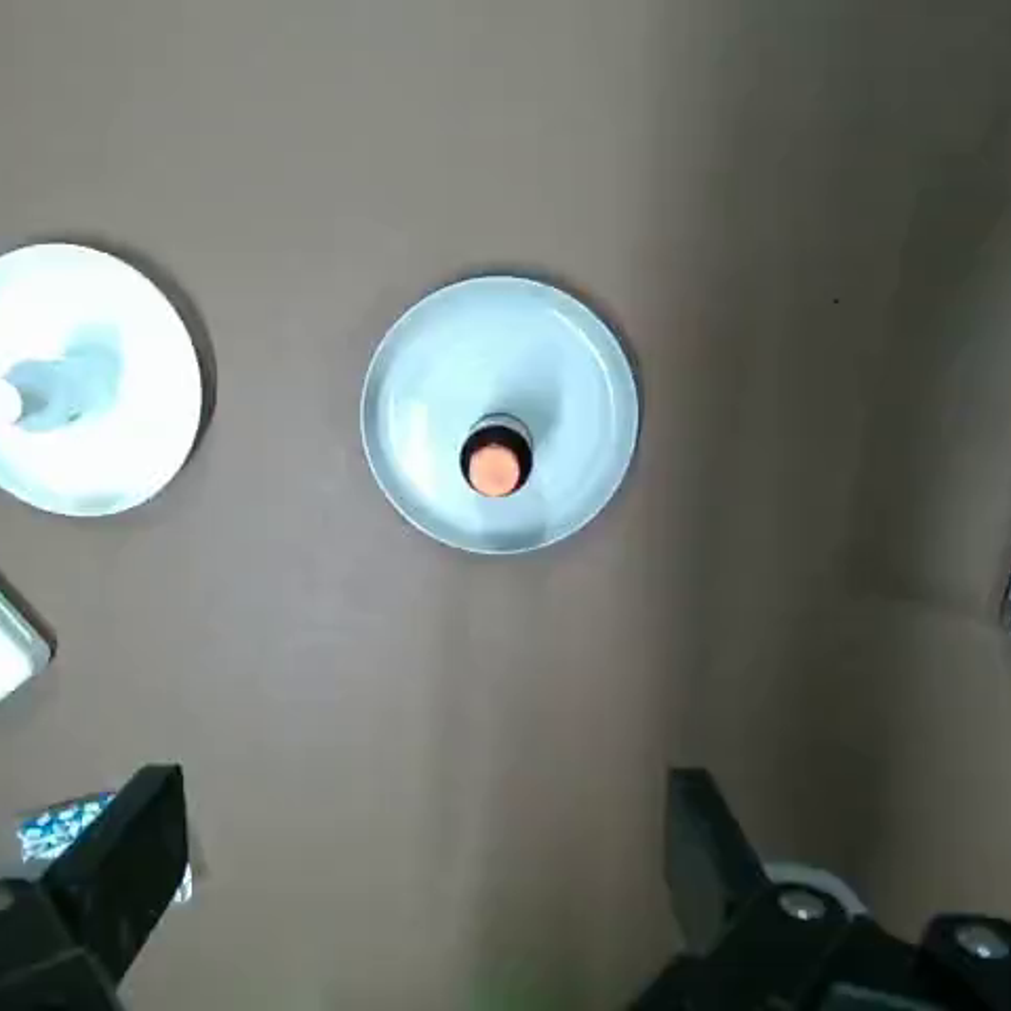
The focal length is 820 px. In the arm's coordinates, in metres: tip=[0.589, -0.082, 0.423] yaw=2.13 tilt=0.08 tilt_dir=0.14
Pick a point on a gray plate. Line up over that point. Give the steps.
Gray plate: pixel (578, 348)
Where the gripper would land: (487, 492)
Gap right in the image ≈ 0.057 m
Gap up in the image ≈ 0.081 m
Image right, in the arm's axes = (cos(yaw), sin(yaw)) = (cos(2.13), sin(2.13)) = (-0.531, 0.848)
Image up, in the arm's axes = (-sin(yaw), cos(yaw)) = (-0.848, -0.531)
Move = gap right * image right + gap up * image up = 0.057 * (-0.531, 0.848) + 0.081 * (-0.848, -0.531) = (-0.099, 0.005) m
New position = tip + move = (0.589, -0.082) + (-0.099, 0.005) = (0.490, -0.077) m
Distance to move = sqrt((-0.099)^2 + 0.005^2) = 0.099 m
Lined up before moving (within 0.02 m)? 0.099 >= 0.02, so no
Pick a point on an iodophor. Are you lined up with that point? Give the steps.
Iodophor: pixel (498, 458)
Where the gripper would land: (487, 492)
Gap right in the image ≈ 0.006 m
Gap up in the image ≈ 0.020 m
Image right, in the arm's axes = (cos(yaw), sin(yaw)) = (cos(2.13), sin(2.13)) = (-0.531, 0.848)
Image up, in the arm's axes = (-sin(yaw), cos(yaw)) = (-0.848, -0.531)
Move = gap right * image right + gap up * image up = 0.006 * (-0.531, 0.848) + 0.020 * (-0.848, -0.531) = (-0.020, -0.006) m
New position = tip + move = (0.589, -0.082) + (-0.020, -0.006) = (0.569, -0.088) m
Distance to move = sqrt((-0.020)^2 + (-0.006)^2) = 0.021 m
Lined up (within 0.02 m)? 0.021 >= 0.02, so no
